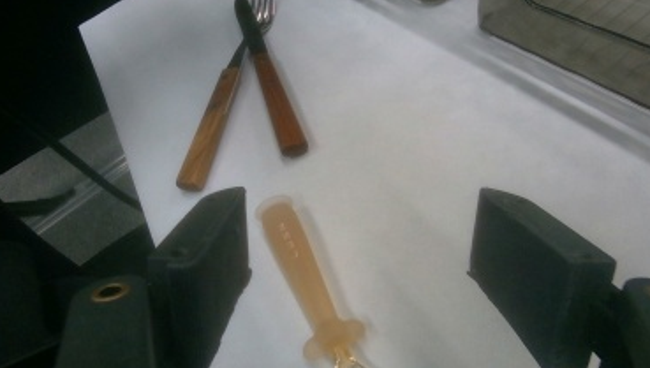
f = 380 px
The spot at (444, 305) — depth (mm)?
Approximately 161 mm

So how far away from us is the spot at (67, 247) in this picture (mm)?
Approximately 1154 mm

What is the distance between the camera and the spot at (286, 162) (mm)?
Approximately 229 mm

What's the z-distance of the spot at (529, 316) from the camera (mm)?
Approximately 77 mm

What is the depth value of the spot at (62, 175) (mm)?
Approximately 1337 mm

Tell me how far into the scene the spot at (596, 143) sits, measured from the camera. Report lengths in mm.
Approximately 178 mm

